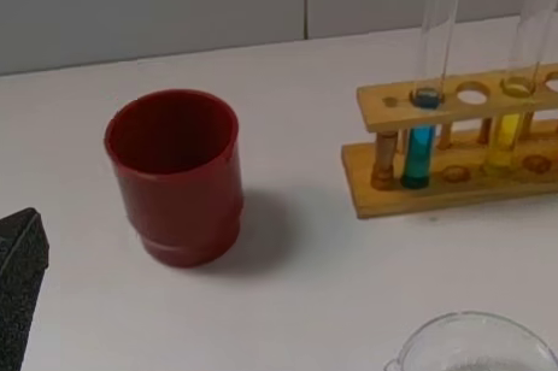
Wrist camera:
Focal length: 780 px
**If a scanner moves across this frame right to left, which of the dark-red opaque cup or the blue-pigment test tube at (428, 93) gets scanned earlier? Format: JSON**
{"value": "the blue-pigment test tube"}

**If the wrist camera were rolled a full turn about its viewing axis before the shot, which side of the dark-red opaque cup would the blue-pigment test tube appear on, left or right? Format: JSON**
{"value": "right"}

